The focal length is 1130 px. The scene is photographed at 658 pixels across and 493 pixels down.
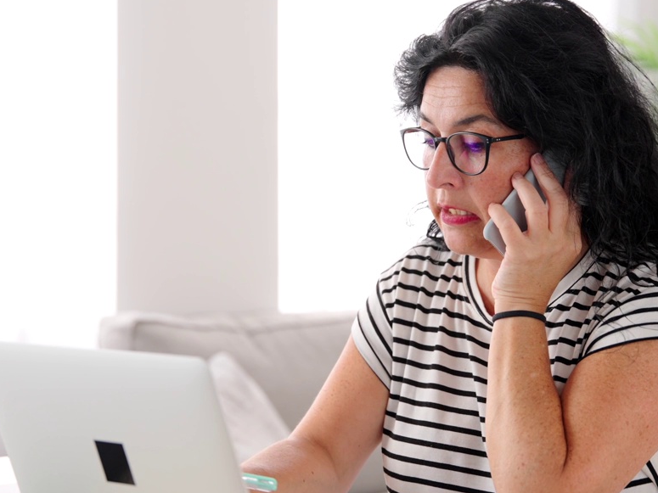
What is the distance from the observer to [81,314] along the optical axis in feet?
9.30

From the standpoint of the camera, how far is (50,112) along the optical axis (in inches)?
108

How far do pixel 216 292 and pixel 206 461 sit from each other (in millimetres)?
2247

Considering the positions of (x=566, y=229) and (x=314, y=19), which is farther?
(x=314, y=19)

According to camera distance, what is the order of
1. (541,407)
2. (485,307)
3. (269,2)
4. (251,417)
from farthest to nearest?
(269,2), (251,417), (485,307), (541,407)

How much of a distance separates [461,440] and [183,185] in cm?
176

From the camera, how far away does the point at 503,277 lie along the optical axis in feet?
4.35

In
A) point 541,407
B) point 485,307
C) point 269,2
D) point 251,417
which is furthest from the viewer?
point 269,2

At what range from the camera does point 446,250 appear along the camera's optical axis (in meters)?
1.62

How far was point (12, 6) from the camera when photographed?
8.77ft

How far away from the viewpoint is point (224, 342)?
2.75 metres

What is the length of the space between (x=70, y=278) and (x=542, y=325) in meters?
1.75

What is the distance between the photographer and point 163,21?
2.96 m

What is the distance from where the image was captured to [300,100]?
3340mm

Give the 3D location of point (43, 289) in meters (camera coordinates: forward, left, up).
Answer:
(2.76, 0.69, -0.10)

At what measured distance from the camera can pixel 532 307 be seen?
130 cm

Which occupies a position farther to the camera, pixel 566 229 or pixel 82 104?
pixel 82 104

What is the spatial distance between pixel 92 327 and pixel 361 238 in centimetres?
98

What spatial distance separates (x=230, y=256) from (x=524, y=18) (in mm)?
1844

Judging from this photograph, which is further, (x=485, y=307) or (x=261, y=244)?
(x=261, y=244)

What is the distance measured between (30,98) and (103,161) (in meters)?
0.25

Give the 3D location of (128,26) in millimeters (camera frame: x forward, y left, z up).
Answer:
(2888, 506, 555)

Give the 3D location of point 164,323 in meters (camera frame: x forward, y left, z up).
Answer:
(2.64, 0.38, -0.18)
